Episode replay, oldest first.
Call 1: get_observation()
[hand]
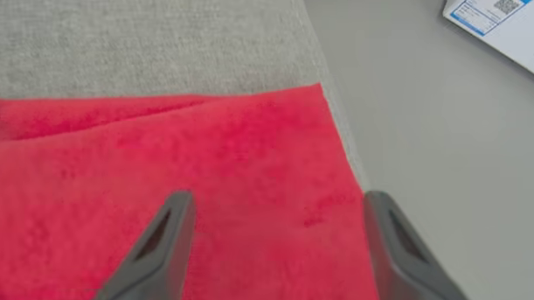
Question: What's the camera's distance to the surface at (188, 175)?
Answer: Estimated at 0.169 meters.

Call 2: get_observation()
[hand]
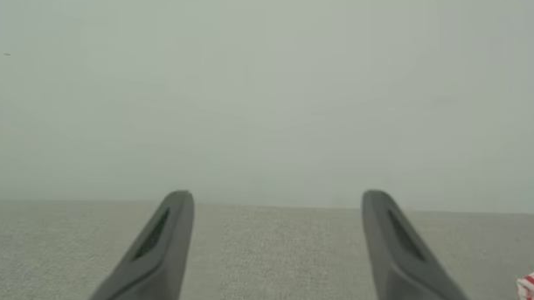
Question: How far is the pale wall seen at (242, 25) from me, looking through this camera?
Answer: Looks like 0.605 meters.

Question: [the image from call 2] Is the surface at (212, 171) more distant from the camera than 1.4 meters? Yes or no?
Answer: No.

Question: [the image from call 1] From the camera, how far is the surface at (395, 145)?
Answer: It's about 0.619 meters away.

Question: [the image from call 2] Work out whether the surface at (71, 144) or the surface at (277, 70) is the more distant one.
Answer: Farther: the surface at (71, 144)

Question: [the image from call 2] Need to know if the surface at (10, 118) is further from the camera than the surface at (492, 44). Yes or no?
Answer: Yes.

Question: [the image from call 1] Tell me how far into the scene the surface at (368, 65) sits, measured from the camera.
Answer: That's 0.667 meters.

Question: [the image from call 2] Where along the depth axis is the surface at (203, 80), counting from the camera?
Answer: Roughly 0.642 meters from the viewpoint.

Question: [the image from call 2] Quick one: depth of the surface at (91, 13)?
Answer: Estimated at 0.638 meters.

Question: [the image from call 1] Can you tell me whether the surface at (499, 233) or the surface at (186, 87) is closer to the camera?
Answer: The nearer one is the surface at (186, 87).

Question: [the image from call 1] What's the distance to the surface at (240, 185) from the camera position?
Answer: Estimated at 0.174 meters.

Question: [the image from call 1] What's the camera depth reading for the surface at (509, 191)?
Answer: 0.633 meters, roughly.

